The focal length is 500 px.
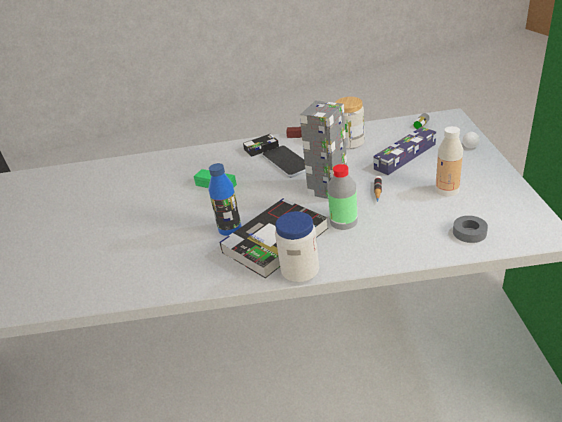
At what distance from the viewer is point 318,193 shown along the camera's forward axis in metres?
1.140

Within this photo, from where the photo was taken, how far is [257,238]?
1.004 m

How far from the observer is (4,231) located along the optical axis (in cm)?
118.9

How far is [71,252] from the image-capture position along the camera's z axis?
109.0 centimetres

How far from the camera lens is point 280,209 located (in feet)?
3.529

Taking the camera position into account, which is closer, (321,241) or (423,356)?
(321,241)

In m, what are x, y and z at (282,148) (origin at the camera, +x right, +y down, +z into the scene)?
(0.005, -0.168, 1.343)

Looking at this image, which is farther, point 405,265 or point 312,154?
point 312,154

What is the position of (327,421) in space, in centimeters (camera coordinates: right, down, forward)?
(13.9, 63.7, 151.9)

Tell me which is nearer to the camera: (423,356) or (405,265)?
(405,265)

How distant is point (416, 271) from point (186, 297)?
1.400 ft

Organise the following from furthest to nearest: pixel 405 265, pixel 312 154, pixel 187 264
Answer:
pixel 312 154
pixel 187 264
pixel 405 265

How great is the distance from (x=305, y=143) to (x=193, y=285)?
0.381 metres

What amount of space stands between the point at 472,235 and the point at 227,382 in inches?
41.28

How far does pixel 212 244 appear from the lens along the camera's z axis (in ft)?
3.453

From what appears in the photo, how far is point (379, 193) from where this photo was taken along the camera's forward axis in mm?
1110

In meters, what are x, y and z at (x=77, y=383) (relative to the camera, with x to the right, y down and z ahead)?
(-0.708, 0.600, 1.748)

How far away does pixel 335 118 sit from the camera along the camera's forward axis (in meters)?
1.041

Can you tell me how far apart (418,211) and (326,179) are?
0.208 meters

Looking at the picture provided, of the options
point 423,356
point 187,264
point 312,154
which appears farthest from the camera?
point 423,356

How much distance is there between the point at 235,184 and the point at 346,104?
1.125 ft

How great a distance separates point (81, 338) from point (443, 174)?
1510 mm

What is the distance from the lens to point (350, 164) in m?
1.249
